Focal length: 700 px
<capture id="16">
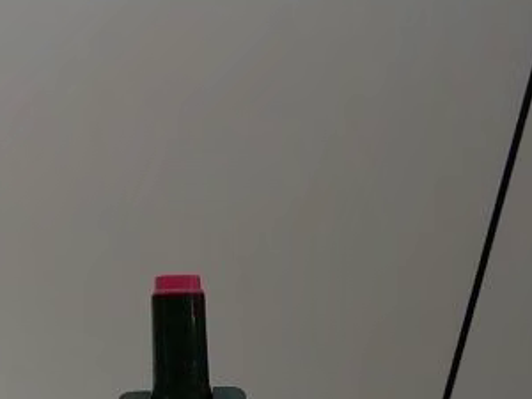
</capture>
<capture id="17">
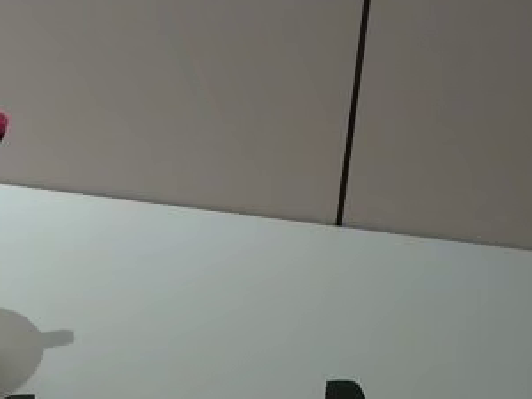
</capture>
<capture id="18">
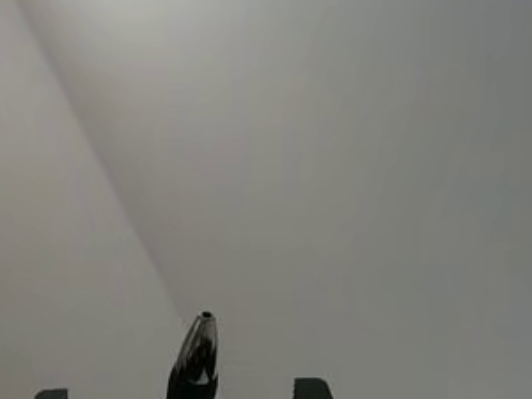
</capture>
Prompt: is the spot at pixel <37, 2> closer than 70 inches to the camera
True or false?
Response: true

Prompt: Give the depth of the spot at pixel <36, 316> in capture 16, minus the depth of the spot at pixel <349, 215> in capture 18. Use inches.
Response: -9.3

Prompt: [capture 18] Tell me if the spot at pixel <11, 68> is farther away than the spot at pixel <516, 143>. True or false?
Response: true

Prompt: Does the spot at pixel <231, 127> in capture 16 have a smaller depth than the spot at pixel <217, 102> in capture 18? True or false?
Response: true

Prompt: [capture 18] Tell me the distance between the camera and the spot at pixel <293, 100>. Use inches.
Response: 26.0

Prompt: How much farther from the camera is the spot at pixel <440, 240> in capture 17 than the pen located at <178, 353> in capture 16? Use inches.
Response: 14.1

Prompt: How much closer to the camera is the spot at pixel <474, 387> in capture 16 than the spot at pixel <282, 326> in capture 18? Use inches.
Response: 16.3

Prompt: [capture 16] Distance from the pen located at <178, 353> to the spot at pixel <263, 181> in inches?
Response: 9.7

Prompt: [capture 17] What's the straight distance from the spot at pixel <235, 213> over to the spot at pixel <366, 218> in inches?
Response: 3.7

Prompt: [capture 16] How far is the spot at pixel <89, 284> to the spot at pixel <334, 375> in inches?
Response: 6.0

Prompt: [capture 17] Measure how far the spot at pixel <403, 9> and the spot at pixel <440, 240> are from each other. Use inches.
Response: 6.4

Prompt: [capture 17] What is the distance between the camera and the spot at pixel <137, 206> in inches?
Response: 20.7

